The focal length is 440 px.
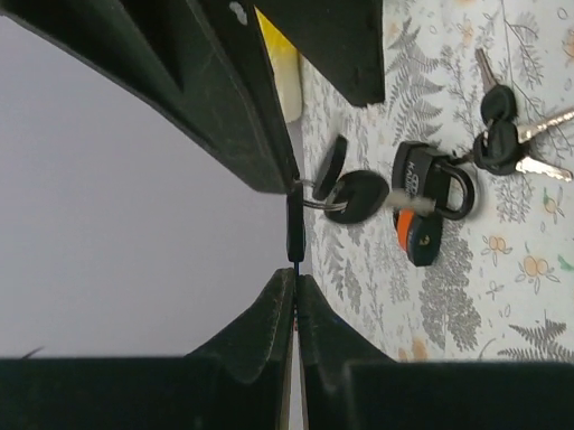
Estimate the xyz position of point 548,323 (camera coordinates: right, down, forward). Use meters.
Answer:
(0.163, 0.067, 0.265)

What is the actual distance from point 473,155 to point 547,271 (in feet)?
0.318

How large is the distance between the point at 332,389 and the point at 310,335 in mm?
49

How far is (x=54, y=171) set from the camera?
69.1 cm

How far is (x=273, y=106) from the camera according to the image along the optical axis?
104mm

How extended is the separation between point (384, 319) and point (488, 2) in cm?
33.4

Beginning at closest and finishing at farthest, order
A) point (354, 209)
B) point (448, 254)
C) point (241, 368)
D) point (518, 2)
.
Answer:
point (241, 368) < point (354, 209) < point (518, 2) < point (448, 254)

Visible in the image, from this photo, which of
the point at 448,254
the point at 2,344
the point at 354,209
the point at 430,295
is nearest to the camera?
the point at 354,209

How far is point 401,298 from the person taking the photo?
0.454 m

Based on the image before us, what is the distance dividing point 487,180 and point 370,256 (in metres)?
0.226

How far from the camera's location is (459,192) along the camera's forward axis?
344 millimetres

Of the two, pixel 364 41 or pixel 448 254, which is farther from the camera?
pixel 448 254

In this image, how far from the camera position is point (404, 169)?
374 millimetres

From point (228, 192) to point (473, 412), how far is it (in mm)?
738

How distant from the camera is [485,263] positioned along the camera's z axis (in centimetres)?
31.9

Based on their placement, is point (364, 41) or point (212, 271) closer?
point (364, 41)

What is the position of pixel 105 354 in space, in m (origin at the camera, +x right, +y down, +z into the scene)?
(-0.292, 0.225, 0.706)

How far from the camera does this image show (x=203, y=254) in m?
0.746

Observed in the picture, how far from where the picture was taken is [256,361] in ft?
0.243

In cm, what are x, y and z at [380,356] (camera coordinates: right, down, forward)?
(1.7, 2.6, 8.0)

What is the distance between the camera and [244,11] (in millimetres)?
91

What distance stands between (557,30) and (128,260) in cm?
65.0

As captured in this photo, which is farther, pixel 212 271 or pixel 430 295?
pixel 212 271
